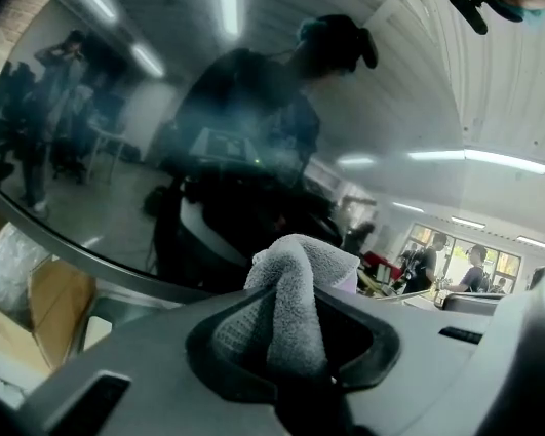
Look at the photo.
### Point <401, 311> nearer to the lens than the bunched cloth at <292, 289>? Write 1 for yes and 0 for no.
1

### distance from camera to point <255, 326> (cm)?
8.6 cm

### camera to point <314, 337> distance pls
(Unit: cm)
8.1 cm

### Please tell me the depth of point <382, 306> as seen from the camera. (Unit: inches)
2.6 in

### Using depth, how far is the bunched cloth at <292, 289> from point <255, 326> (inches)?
1.3 in

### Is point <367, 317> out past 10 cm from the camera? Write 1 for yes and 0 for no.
0

